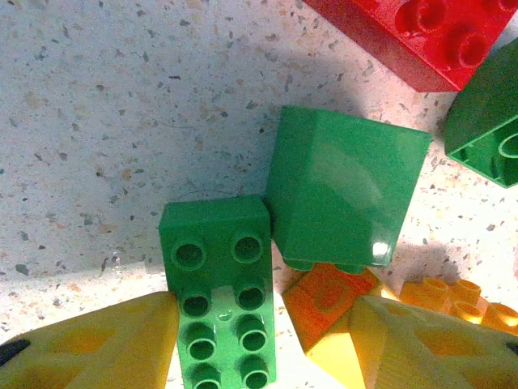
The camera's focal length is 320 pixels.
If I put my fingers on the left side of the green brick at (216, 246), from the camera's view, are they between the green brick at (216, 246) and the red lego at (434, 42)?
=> no
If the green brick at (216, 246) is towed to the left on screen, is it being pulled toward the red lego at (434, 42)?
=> no
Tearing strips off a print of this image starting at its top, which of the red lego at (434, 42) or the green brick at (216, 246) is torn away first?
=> the red lego
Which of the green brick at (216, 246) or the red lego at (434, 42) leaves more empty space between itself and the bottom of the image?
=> the red lego
